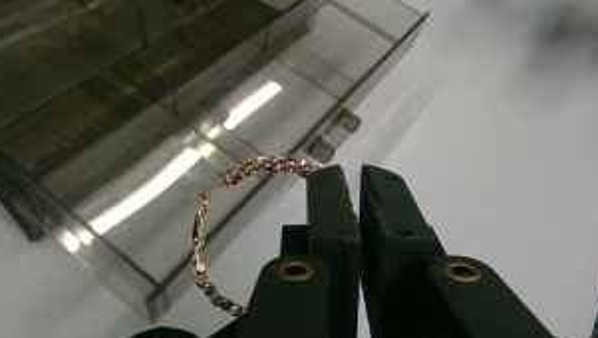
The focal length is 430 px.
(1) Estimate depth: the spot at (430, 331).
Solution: 0.070 m
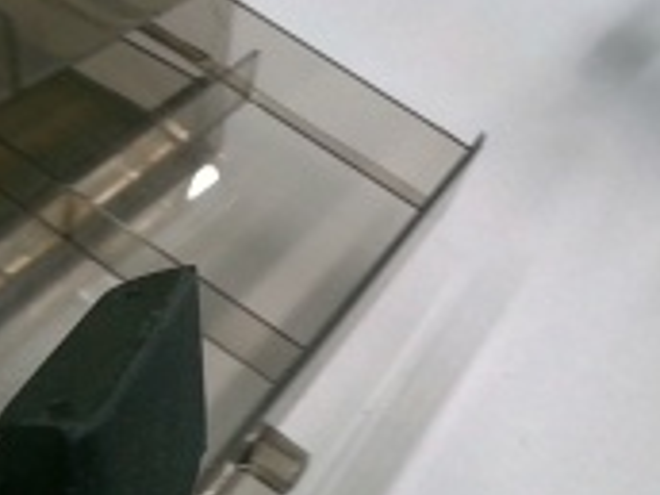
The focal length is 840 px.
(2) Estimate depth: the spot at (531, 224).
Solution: 0.289 m
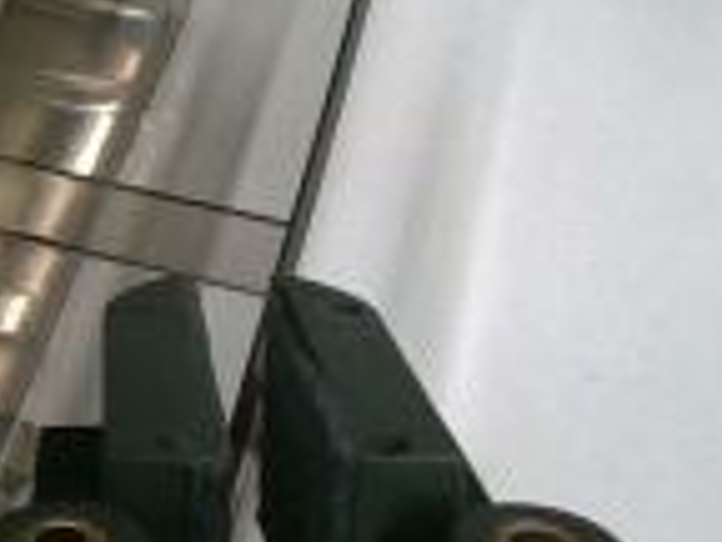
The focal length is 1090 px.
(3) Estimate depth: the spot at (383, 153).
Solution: 0.212 m
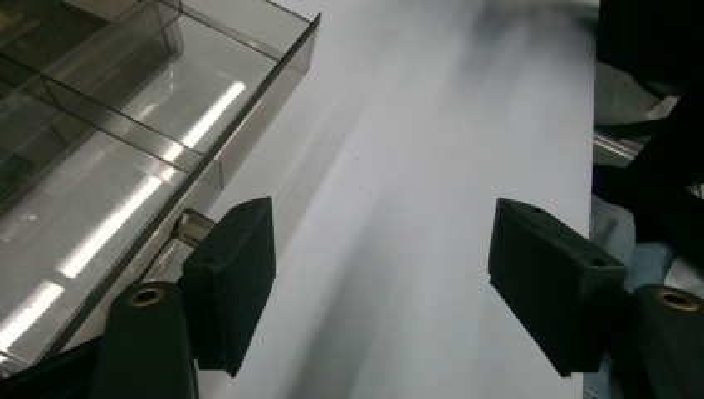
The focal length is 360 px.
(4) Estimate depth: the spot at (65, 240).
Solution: 0.147 m
